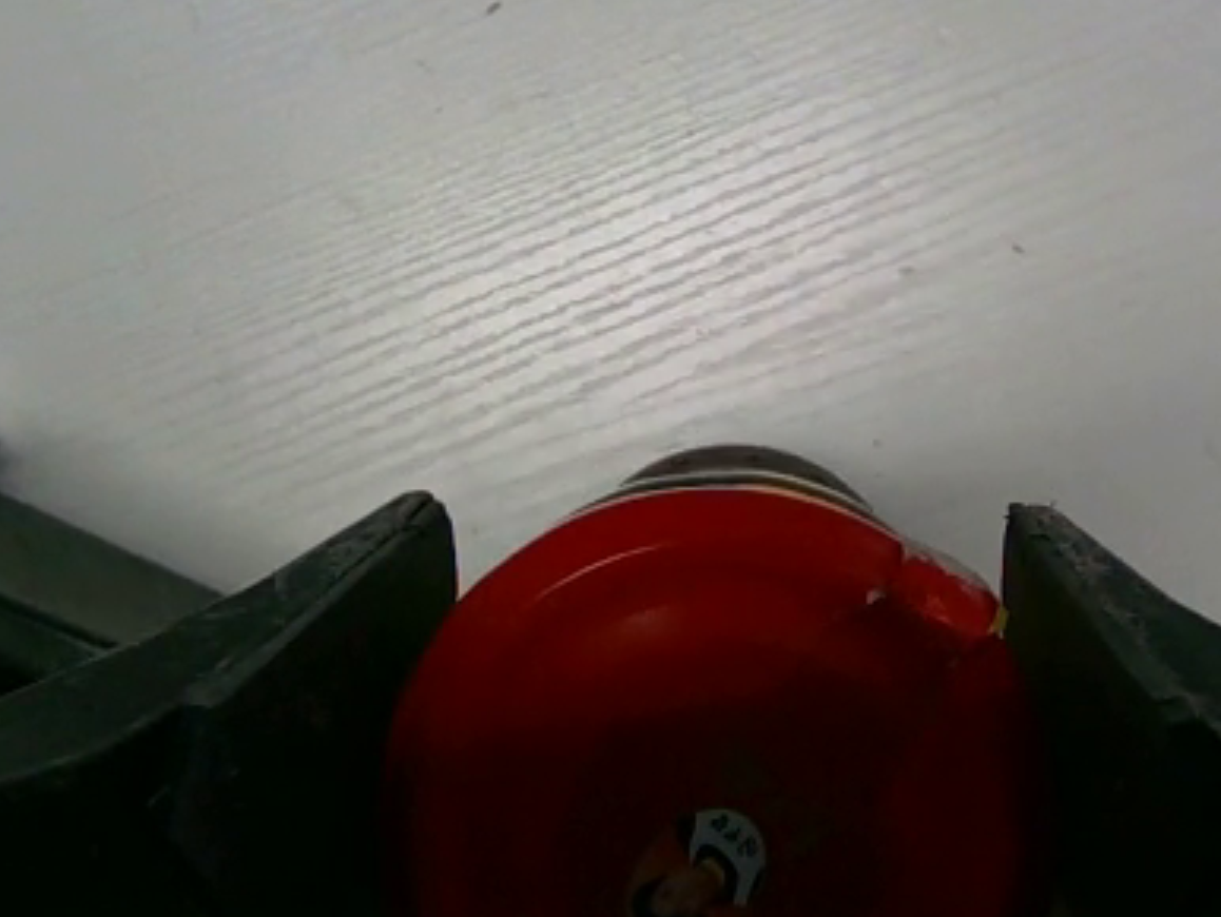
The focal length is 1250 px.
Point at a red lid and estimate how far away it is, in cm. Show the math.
Location: (706, 804)
Opposite edges: (387, 790), (1032, 790)
Span in the image = 1032 - 387 = 645 px
Real span: about 5.9 cm
Depth = focal length * real span / span in the image = 1250 * 5.9 / 645 = 11.4 cm
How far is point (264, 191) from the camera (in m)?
0.267
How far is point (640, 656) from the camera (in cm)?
11.1
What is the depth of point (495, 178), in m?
0.268
